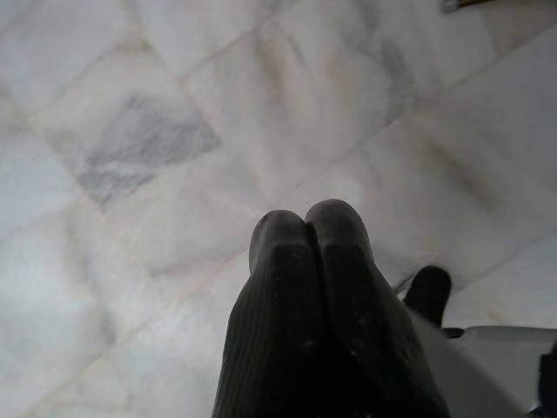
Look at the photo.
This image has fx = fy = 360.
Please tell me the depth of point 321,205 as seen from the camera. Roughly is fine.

0.09 metres

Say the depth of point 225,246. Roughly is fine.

0.63 metres

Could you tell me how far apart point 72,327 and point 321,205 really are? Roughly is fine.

0.70 metres

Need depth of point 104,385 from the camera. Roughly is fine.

0.64 metres

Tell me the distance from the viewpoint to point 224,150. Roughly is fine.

0.63 metres

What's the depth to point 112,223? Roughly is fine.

0.63 metres

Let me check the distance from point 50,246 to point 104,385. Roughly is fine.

0.27 metres

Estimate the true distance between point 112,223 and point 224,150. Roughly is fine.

0.24 metres

